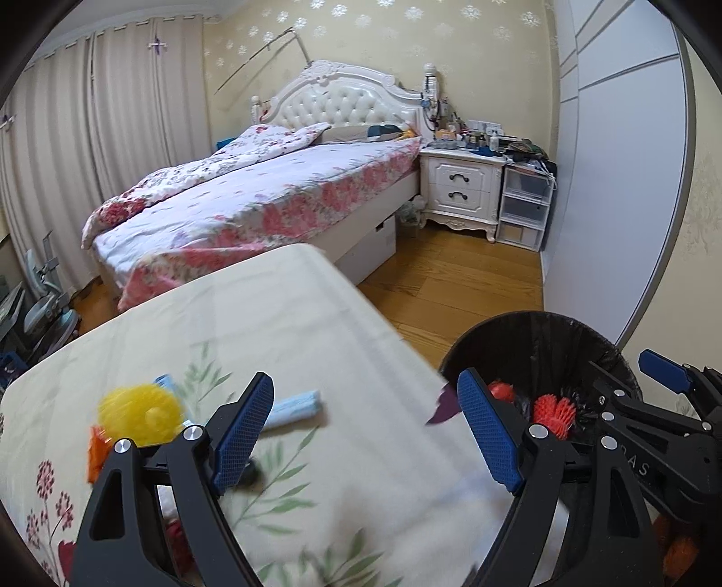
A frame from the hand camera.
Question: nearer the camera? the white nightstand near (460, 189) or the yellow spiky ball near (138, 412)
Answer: The yellow spiky ball

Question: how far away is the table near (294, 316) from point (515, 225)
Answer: 171 centimeters

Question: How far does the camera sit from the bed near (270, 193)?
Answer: 73 centimeters

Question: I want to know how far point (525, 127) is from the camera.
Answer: 139 centimeters

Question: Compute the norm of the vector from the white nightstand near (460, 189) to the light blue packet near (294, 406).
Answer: 169 centimeters

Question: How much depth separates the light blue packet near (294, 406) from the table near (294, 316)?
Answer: 9 centimeters

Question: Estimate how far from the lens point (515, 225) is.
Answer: 153 centimeters

